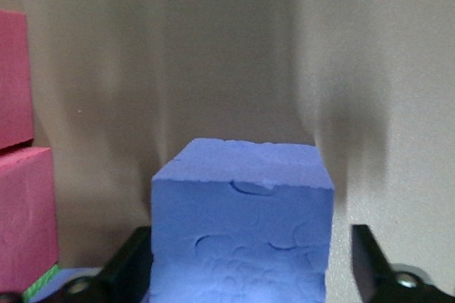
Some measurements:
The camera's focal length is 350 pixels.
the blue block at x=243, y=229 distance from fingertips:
52 millimeters
